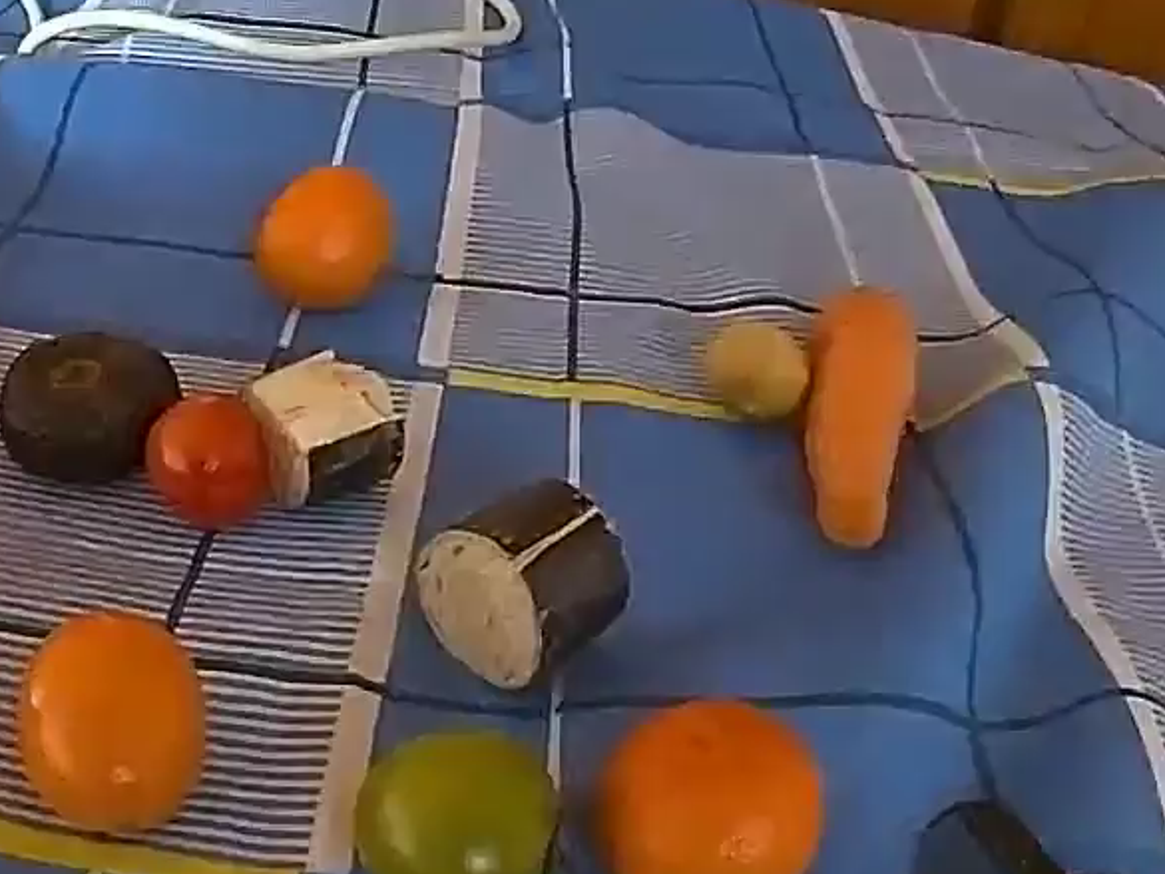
Prompt: how wide the small red fruit at (210,458) is?
Response: Roughly 26 millimetres.

Prompt: Does the green tomato at (453,809) or the carrot at (861,333) sit farther from the camera?
Response: The carrot is farther.

Prompt: What's the spatial distance between the green tomato at (453,809) and the carrot at (861,333)?
Response: Around 184 millimetres, point to point.

Prompt: i need the depth for the small red fruit at (210,458)
Response: It's about 256 millimetres away.

